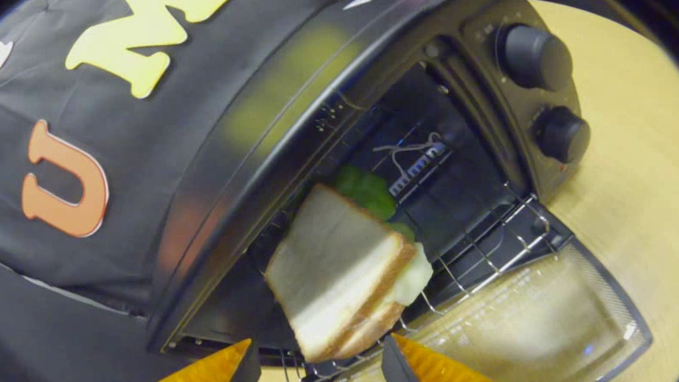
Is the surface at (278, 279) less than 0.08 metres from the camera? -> nope
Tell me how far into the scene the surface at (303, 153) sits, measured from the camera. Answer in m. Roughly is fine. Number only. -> 0.09
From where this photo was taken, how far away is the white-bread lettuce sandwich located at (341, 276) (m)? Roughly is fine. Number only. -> 0.16
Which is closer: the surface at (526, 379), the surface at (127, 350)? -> surface at (526, 379)
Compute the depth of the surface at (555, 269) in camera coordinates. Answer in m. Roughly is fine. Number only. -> 0.15
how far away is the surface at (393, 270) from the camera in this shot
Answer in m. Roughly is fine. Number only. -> 0.14
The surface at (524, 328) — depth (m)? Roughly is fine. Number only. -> 0.14
